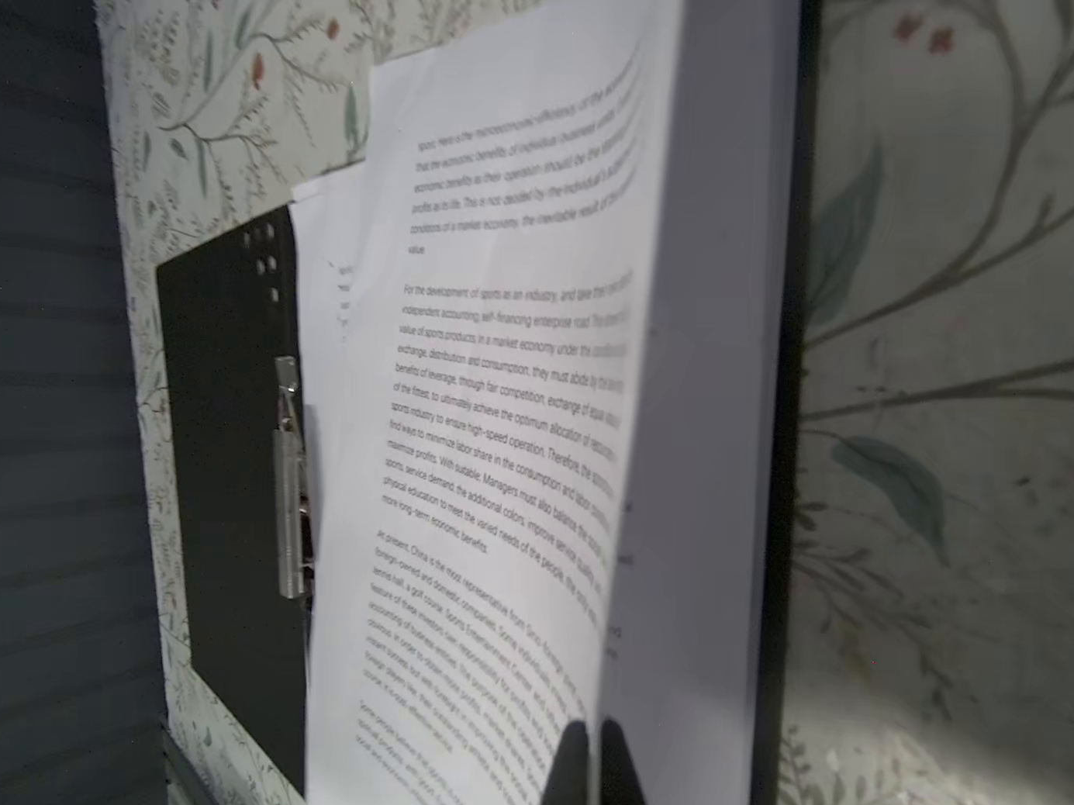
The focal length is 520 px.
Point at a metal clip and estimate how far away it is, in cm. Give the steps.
Pixel: (293, 506)
Endpoints: (288, 356), (296, 597)
Apparent size = √((296 − 288)² + (597 − 356)²) = 241 px
Real size ≈ 10.2 cm
Distance = focal length × real size / apparent size = 520 × 10.2 / 241 = 22.0 cm
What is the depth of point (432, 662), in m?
0.20
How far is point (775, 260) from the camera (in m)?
0.11
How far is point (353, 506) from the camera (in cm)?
22.1
